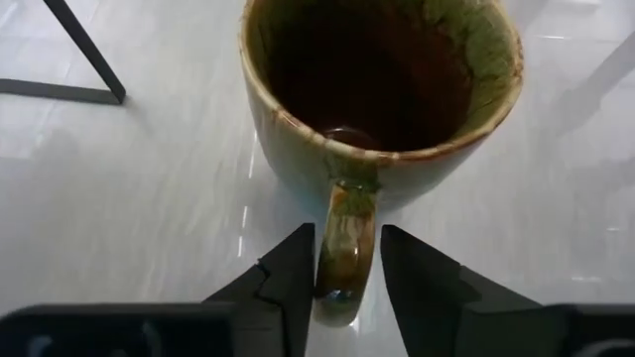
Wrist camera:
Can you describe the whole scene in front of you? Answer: A glazed ceramic mug in green and brown tones stands on a shiny, pale surface, with its handle pointing toward me. The dark fingers of my gripper are on either side of the handle. A thin dark bar with an angled corner is visible at the upper left.
I want to know how far the surface at (218, 119) is from the surface at (63, 255). (Unit: mm) Leave out the unit. Answer: 121
Tell me the distance from the camera to the handle near (346, 238). (Unit: mm) Leave out the unit. Answer: 99
How much distance separates the camera from the surface at (363, 119) (mm)? Leave out the unit. Answer: 191
For the log: distance between the surface at (61, 61) and the handle near (346, 238) (mm)? Leave out the unit. Answer: 261
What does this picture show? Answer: It shows a glazed mug on a glossy light surface, with dark gripper fingers around its handle.
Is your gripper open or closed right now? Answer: It is partly open.
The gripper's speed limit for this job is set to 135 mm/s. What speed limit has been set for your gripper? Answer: My gripper's speed limit is 135 mm/s.
